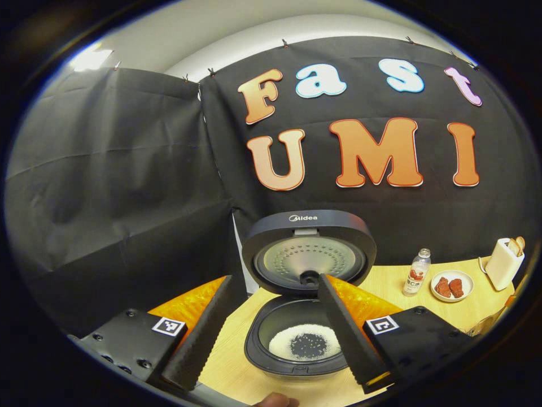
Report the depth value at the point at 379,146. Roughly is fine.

587 mm.

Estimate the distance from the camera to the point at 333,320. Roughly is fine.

91 mm.

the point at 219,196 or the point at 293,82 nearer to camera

The point at 293,82.

